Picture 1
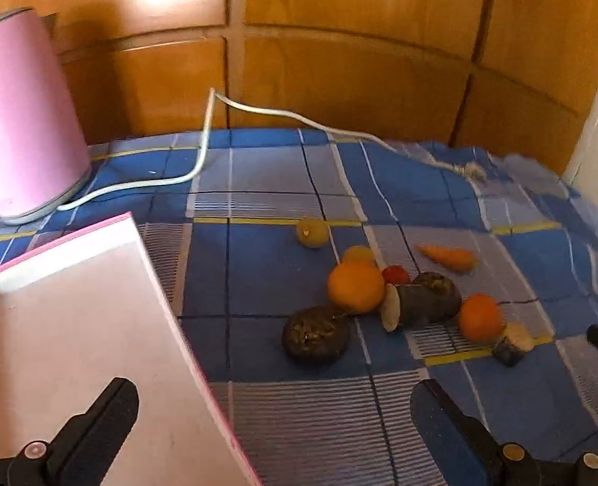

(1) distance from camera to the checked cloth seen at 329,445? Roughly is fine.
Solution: approximately 6in
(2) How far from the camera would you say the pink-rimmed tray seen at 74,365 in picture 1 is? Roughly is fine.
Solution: approximately 7in
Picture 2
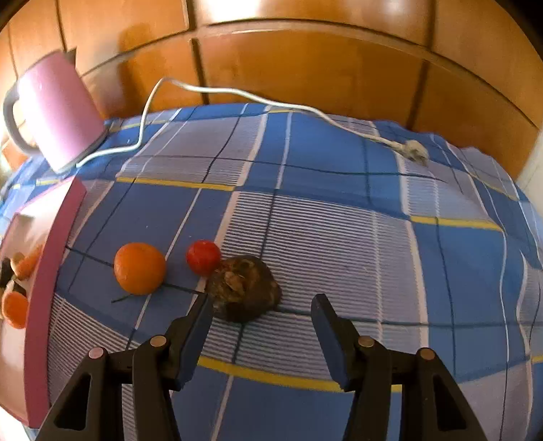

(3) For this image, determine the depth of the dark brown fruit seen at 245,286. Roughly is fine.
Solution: approximately 5in
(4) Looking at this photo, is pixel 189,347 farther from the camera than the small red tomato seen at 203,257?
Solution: no
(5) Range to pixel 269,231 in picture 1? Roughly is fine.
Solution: approximately 12in
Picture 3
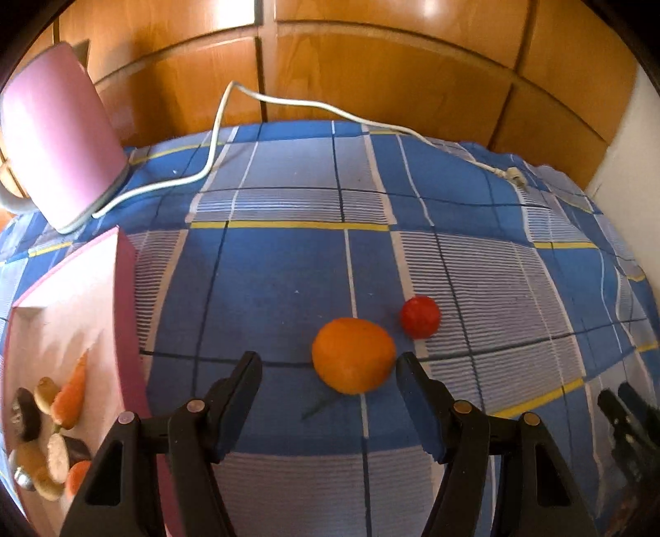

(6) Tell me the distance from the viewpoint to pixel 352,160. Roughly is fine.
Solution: approximately 10in
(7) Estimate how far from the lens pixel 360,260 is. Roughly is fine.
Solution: approximately 7in
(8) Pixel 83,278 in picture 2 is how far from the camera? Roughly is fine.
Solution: approximately 6in
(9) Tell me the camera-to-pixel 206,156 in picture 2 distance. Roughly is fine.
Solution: approximately 10in
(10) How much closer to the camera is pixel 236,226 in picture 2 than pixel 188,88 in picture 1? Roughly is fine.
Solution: 9in
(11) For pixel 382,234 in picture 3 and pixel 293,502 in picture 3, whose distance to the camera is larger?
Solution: pixel 382,234 in picture 3
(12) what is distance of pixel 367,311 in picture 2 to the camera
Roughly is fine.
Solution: approximately 5in
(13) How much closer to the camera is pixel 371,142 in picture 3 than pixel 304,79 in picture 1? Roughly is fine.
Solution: 7in
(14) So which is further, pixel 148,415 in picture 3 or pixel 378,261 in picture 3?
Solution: pixel 378,261 in picture 3
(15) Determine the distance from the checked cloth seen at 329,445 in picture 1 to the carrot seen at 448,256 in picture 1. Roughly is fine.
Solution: approximately 8in
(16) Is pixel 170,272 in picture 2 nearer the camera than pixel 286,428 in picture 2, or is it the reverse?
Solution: pixel 286,428 in picture 2
